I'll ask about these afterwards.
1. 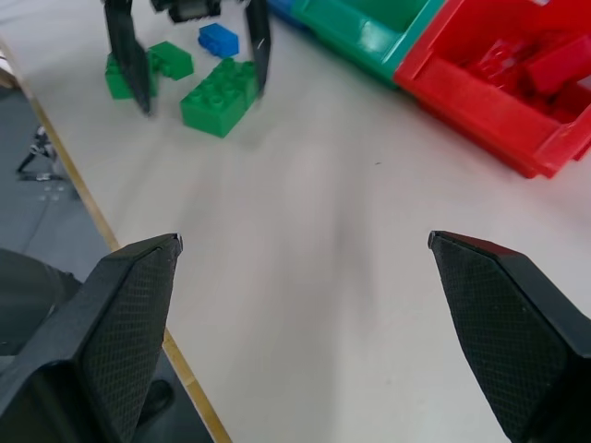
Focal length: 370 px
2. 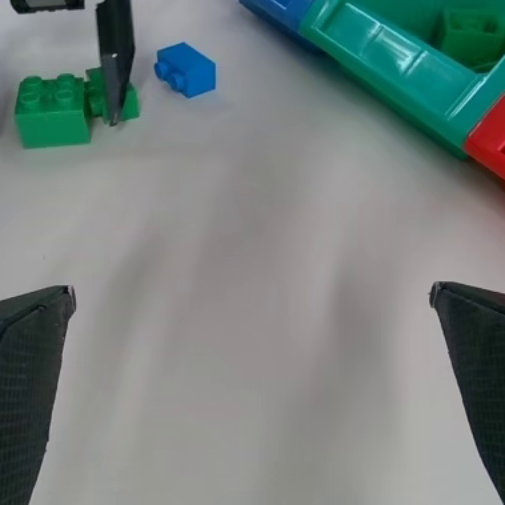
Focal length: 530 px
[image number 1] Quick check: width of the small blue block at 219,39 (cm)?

2.5

